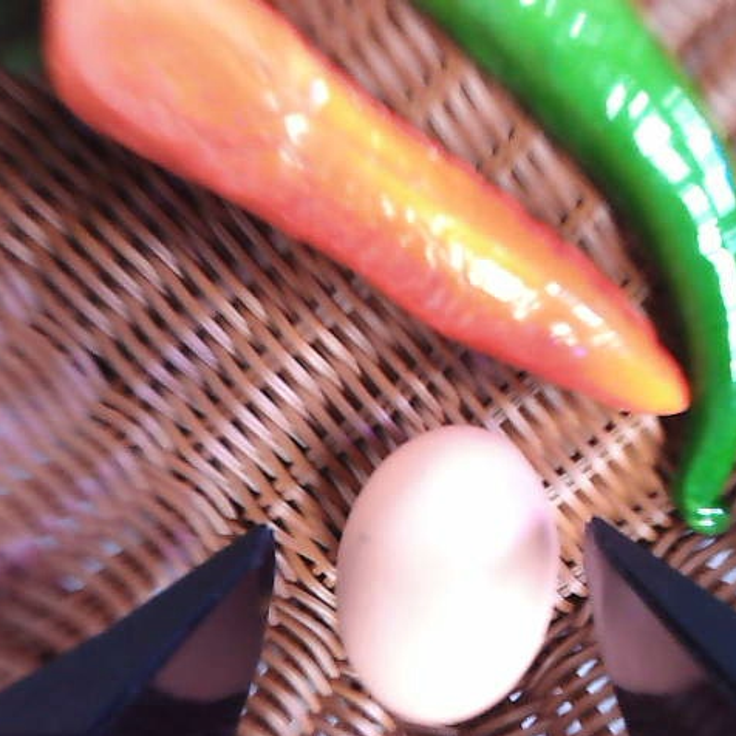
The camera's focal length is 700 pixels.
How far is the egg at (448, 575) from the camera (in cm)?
14.3
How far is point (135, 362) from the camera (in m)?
0.165
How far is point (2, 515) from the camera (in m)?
0.129
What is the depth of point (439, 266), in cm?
13.7
